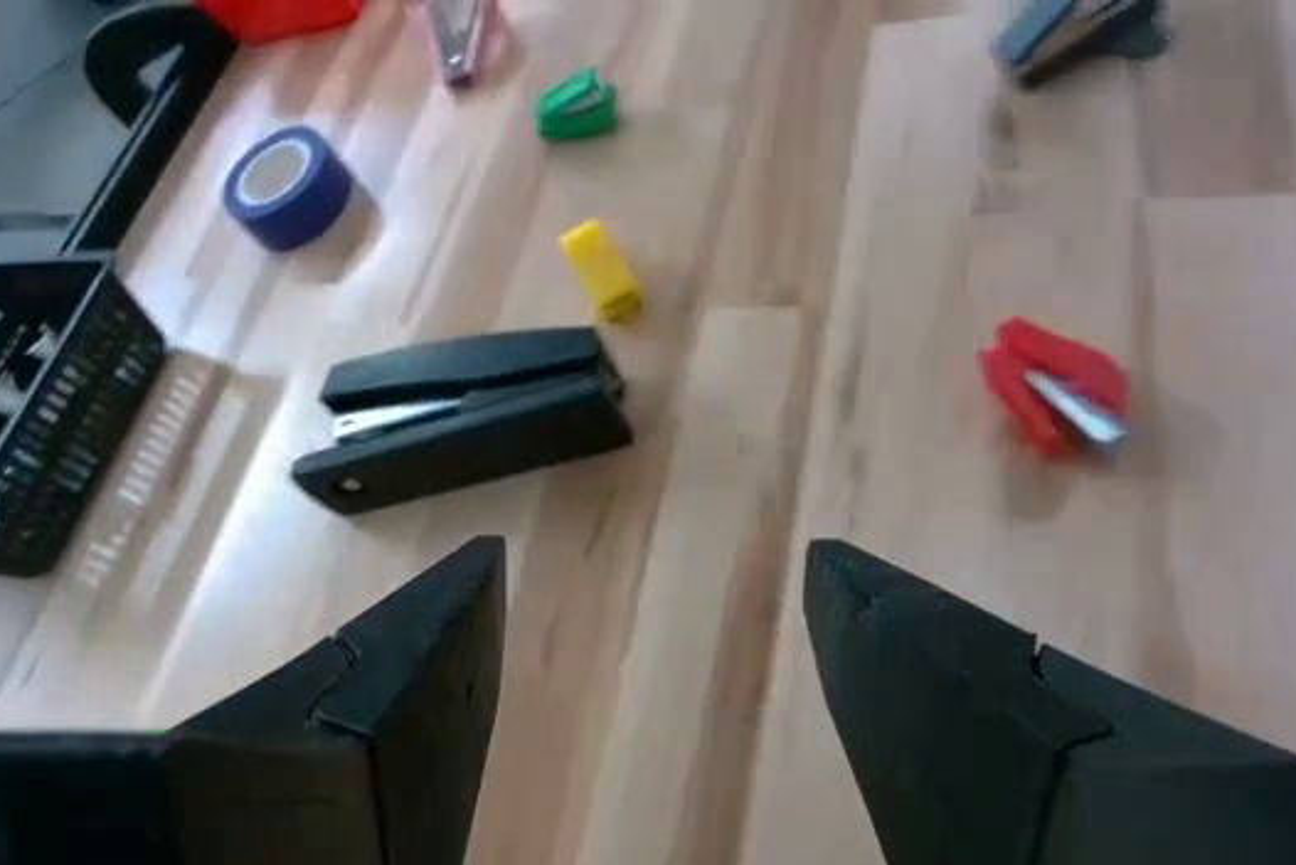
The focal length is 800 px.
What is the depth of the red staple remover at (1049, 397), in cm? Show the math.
True size ≈ 3.1 cm
Edges: (1028, 440), (1078, 341)
Size in the image = √((1078 - 1028)² + (440 - 341)²) = 111 px
Distance = focal length · true size / size in the image = 800 · 3.1 / 111 = 22.3 cm
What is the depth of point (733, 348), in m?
0.285
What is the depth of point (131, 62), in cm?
51.9
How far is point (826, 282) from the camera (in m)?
0.285
